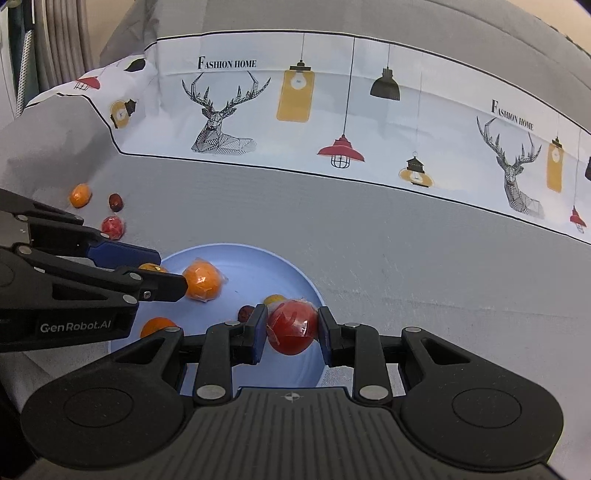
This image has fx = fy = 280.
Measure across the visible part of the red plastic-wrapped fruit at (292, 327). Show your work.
Physical size ≈ 2.8 cm
Edge pixels: (292, 300), (292, 355)
Size in the image = 355 - 300 = 55 px
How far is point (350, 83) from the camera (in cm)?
44.1
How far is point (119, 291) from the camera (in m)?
0.112
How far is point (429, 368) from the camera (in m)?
0.063
